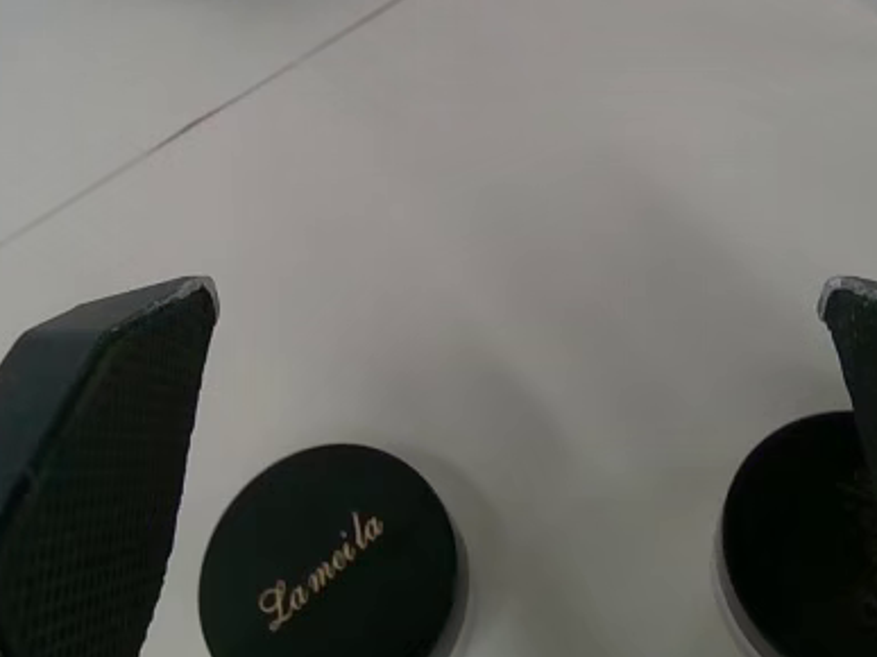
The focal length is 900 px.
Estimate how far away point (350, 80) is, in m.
0.287
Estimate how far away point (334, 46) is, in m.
0.296
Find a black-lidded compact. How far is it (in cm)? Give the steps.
Location: (334, 574)
Edge pixels: (200, 585), (465, 585)
Size in the image = 465 − 200 = 265 px
Physical size ≈ 5.1 cm
Distance from the camera = focal length × physical size ÷ size in the image = 900 × 5.1 ÷ 265 = 17.3 cm
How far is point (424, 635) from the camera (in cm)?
16.1
